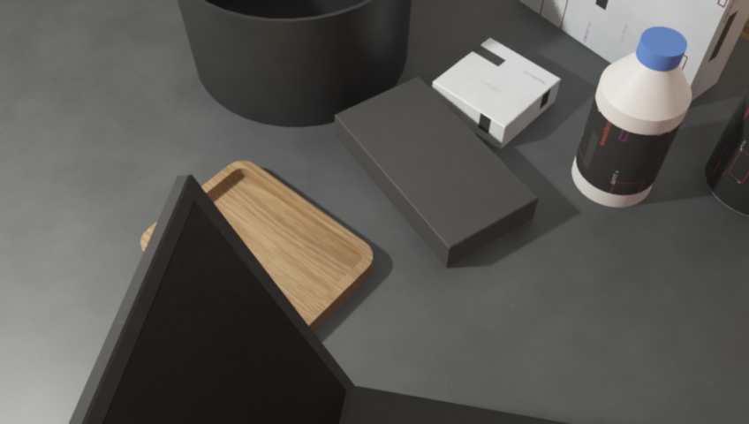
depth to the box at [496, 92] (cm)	64.2
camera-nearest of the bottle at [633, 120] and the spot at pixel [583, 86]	bottle at [633, 120]
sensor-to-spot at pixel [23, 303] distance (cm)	55.3
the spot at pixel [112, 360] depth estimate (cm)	29.8
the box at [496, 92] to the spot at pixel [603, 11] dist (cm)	13.0
